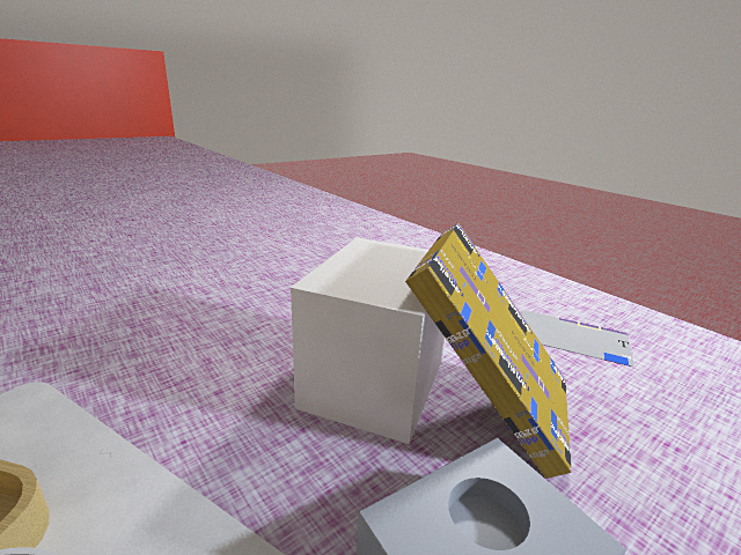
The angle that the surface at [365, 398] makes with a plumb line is 0 degrees.
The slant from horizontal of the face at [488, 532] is 0 degrees.
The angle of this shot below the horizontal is 24 degrees.
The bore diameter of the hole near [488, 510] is 3 centimeters.
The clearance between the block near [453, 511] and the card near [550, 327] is 15 centimeters.
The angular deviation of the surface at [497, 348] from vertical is 41 degrees.
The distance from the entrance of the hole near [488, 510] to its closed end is 1 centimeter.
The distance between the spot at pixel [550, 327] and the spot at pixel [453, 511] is 23 centimeters.
